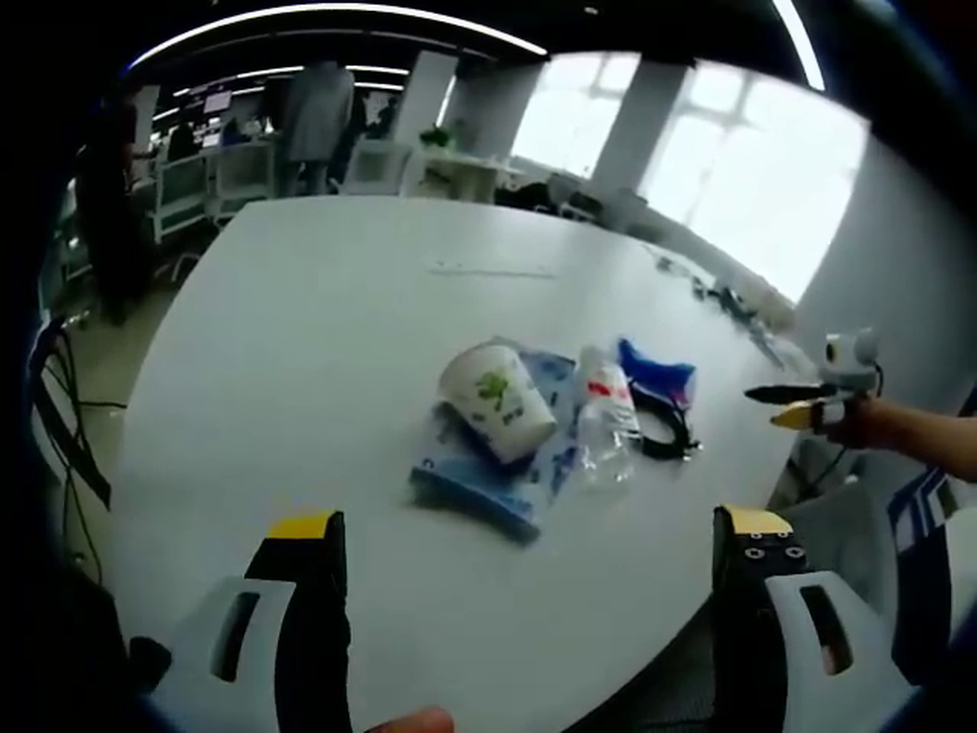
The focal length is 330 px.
> How wide is the white paper cup, for grasping purposes?
a: 34 millimeters
b: 58 millimeters
c: 20 millimeters
d: 12 millimeters
b
> What would a ruler say the white paper cup is, lengthwise?
a: 335 millimeters
b: 176 millimeters
c: 92 millimeters
c
